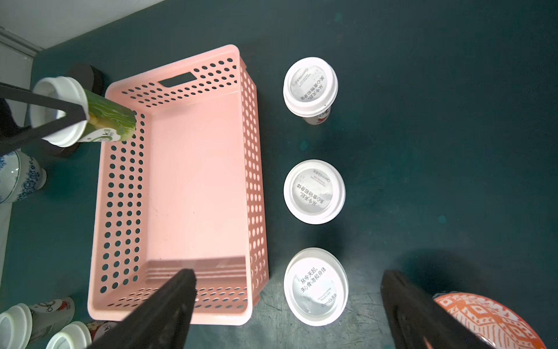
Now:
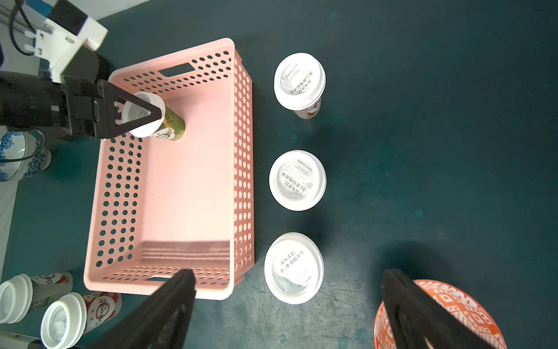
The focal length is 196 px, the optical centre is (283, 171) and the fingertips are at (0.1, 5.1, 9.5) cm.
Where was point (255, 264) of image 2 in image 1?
[269, 281]
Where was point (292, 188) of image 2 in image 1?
[309, 200]
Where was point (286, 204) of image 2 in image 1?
[304, 217]
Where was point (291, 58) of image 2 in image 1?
[300, 62]
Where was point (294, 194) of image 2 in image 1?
[311, 207]
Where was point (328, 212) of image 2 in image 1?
[344, 221]
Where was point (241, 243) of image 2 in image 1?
[256, 260]
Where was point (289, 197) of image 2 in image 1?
[306, 210]
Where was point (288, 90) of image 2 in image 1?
[298, 96]
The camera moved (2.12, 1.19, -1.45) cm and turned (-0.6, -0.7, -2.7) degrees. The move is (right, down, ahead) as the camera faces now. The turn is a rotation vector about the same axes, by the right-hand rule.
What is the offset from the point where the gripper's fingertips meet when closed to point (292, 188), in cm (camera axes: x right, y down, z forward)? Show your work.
Match in image 1: (309, 200)
Lens distortion: small
Corrected for the turn = (309, 200) rotated by (0.6, 0.7, 2.7) degrees = (310, 199)
Parallax in x = 310 - 292 = 18 px
Pixels from centre = 310 - 283 = 27 px
Depth = (focal length * move right - pixels from centre * move ahead) / parallax = (196 * 2.12 - 27 * (-1.45)) / 18 = (415.52 - (-39.15)) / 18 = 454.67 / 18 = 25.3 cm
Right of the camera = (x - centre x) * depth / focal length = (292 - 283) * 25.3 / 196 = 1.2 cm
Down from the camera = (y - centre y) * depth / focal length = (188 - 171) * 25.3 / 196 = 2.2 cm
Offset = (right, down, depth) - fingertips = (1.2, 2.2, 25.3) - (0.1, 5.1, 9.5) = (1.1, -2.9, 15.8) cm
Between the fingers? no
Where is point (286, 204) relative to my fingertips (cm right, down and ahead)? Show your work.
Match in image 1: (304, 217)
Lens distortion: small
Corrected for the turn = (304, 217) rotated by (0.6, 0.7, 2.7) degrees = (304, 216)
Parallax in x = 304 - 286 = 18 px
Pixels from centre = 304 - 283 = 21 px
Depth = (focal length * move right - pixels from centre * move ahead) / parallax = (196 * 2.12 - 21 * (-1.45)) / 18 = (415.52 - (-30.45)) / 18 = 445.97 / 18 = 24.8 cm
Right of the camera: about 0.5 cm
Down from the camera: about 3.9 cm
Offset = (right, down, depth) - fingertips = (0.5, 3.9, 24.8) - (0.1, 5.1, 9.5) = (0.4, -1.2, 15.3) cm
Between the fingers? no
